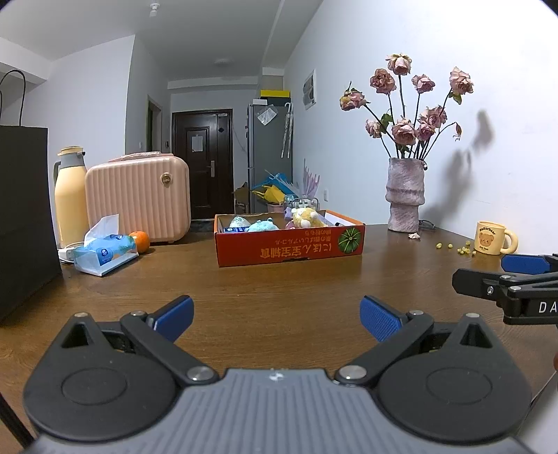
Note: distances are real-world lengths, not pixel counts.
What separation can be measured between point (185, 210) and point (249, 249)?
0.881 ft

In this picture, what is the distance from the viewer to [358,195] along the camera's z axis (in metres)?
1.587

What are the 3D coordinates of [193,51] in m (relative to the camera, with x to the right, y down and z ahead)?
(-1.220, -2.613, 2.955)

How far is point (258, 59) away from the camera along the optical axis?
3.468m

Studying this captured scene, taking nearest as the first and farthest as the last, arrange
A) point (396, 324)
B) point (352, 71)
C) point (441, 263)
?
point (396, 324)
point (441, 263)
point (352, 71)

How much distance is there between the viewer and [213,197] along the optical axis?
195.37 inches

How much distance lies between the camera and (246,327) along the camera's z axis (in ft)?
1.032

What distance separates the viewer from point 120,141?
7.882ft

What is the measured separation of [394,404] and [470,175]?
0.929 m

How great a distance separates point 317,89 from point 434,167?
1.672 m

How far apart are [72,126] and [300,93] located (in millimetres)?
2790

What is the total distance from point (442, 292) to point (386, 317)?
0.359 meters

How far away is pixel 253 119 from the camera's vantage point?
10.062 feet

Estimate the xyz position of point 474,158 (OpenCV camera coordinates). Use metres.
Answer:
(0.653, -0.247, 0.660)

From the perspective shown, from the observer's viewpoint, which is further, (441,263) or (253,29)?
(253,29)

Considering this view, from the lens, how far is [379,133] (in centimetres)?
79.4

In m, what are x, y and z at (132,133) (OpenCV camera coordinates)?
(-1.750, -1.201, 2.621)

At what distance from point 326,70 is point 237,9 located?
1338mm

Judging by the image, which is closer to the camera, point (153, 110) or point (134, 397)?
point (134, 397)

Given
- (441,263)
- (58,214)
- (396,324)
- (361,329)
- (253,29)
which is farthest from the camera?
(253,29)

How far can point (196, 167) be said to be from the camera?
15.593 ft

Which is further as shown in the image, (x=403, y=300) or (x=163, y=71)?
(x=163, y=71)

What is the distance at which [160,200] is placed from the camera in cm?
64.1
